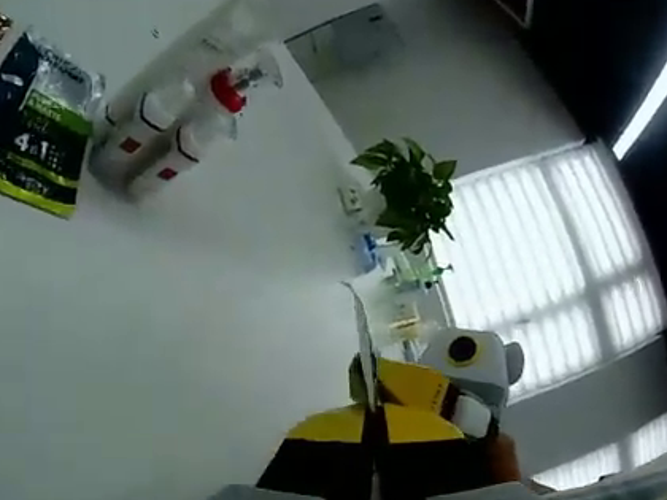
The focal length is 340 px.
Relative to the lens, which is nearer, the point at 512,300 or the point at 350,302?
the point at 350,302

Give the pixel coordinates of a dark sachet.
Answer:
(30, 123)

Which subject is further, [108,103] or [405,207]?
[405,207]

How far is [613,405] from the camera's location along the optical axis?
166.4cm

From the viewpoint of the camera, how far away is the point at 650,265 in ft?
5.723

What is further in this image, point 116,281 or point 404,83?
point 404,83

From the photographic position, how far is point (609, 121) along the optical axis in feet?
6.533

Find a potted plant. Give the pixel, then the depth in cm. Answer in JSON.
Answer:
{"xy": [407, 191], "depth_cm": 97.2}

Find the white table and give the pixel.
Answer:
[86, 357]

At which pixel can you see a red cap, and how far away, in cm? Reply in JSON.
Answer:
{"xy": [227, 91], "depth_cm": 23.9}

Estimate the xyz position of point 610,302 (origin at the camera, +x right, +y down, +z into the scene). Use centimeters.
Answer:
(203.6, 39.6, 184.0)

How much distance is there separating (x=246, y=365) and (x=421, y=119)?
263.3 centimetres

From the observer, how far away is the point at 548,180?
217.4 cm

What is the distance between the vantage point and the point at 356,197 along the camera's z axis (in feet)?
3.338

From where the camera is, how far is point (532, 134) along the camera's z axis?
2.243 metres

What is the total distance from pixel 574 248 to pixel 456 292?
98.0 centimetres

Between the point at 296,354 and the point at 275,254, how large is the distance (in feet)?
0.509

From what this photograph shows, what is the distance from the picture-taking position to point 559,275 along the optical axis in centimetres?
202.4

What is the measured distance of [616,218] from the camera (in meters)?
1.918

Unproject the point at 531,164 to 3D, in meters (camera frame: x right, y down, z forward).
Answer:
(1.535, -0.683, 2.244)

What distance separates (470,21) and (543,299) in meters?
2.722
